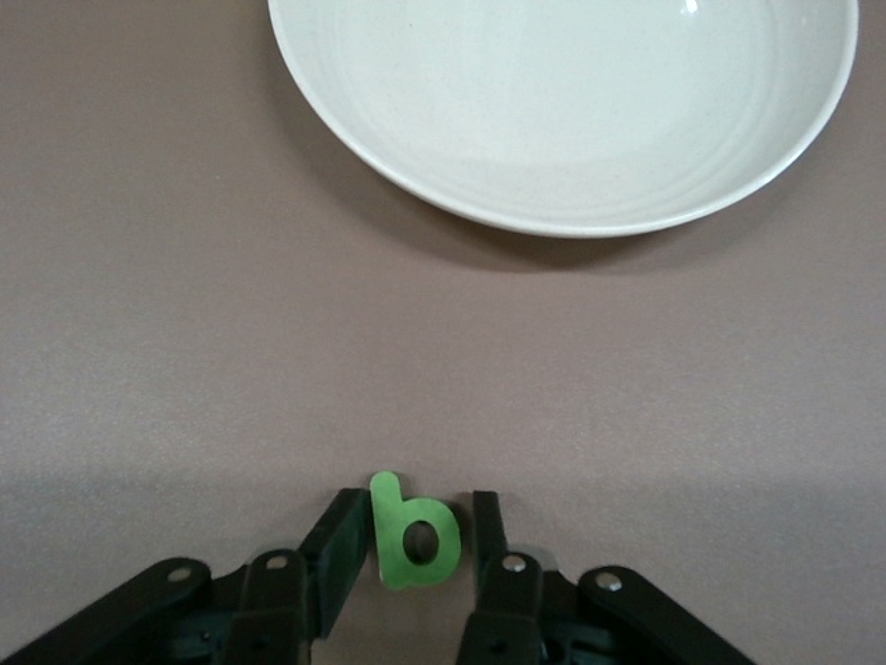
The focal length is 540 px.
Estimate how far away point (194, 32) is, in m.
0.200
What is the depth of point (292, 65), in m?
0.163
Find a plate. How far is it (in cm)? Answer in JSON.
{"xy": [573, 118], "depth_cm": 19.4}
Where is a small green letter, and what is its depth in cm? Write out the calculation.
Position in the image: (395, 513)
Edges: (376, 532), (455, 522)
Span in the image = sqrt((455 - 376)^2 + (532 - 522)^2) = 80 px
True span ≈ 2.3 cm
Depth = focal length * true span / span in the image = 540 * 2.3 / 80 = 15.5 cm
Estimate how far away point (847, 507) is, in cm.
16.4
